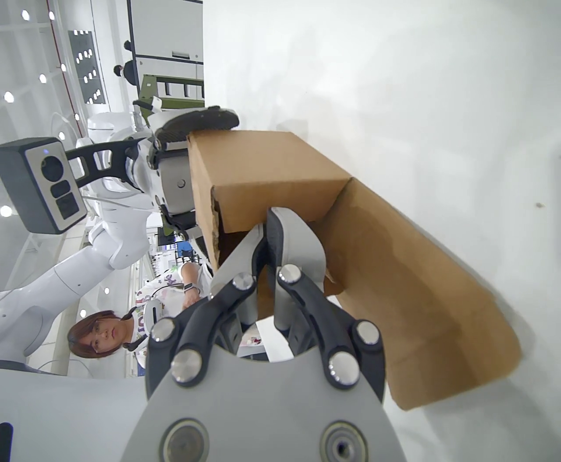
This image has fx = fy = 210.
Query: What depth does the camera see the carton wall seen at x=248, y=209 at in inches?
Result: 4.3 inches.
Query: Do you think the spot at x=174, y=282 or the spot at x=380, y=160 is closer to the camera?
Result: The spot at x=380, y=160.
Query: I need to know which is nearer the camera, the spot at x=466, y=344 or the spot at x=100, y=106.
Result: The spot at x=466, y=344.
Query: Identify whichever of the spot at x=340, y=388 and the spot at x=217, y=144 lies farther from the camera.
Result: The spot at x=217, y=144.
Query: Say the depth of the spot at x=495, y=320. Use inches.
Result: 2.4 inches.
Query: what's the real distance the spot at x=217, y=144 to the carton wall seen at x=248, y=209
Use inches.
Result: 2.0 inches.
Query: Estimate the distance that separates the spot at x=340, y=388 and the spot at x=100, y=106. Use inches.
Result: 290.2 inches.
